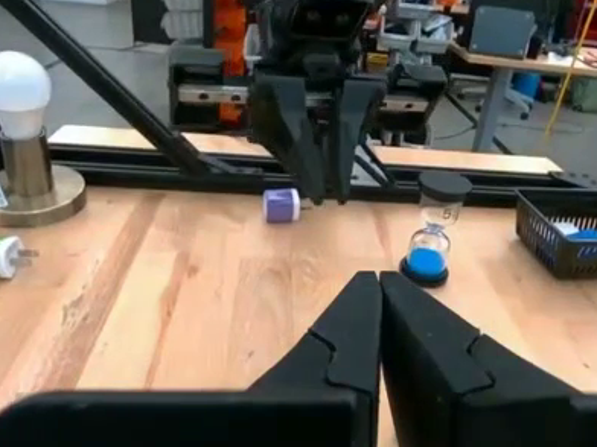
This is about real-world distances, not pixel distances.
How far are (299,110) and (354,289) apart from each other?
21.5 centimetres

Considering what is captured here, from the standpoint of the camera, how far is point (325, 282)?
0.443m

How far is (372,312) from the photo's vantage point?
0.083 metres

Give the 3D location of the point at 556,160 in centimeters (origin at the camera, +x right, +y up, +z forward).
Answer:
(159.6, 39.1, 294.3)

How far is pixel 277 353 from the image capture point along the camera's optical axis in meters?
0.366

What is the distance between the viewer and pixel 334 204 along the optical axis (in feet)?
1.889

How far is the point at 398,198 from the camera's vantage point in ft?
1.925

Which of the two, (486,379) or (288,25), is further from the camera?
(288,25)

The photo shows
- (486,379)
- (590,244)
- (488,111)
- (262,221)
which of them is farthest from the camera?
(488,111)

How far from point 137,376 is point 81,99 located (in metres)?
2.938

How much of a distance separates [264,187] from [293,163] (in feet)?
0.921

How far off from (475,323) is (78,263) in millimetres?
345

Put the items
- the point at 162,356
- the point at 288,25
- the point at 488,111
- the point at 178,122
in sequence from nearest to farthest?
the point at 288,25 < the point at 178,122 < the point at 162,356 < the point at 488,111

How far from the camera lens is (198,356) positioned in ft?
1.175

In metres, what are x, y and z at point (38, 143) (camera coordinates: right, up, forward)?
(-0.244, 0.076, 0.477)

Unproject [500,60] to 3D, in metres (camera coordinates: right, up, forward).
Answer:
(0.817, 0.663, 1.928)

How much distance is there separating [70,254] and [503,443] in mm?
464

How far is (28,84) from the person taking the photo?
438 millimetres

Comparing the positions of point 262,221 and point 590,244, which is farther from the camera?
point 262,221

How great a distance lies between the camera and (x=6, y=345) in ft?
1.162

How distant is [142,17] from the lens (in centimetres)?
358.7

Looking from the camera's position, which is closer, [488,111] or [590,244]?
[590,244]

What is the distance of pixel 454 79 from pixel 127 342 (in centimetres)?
392.5
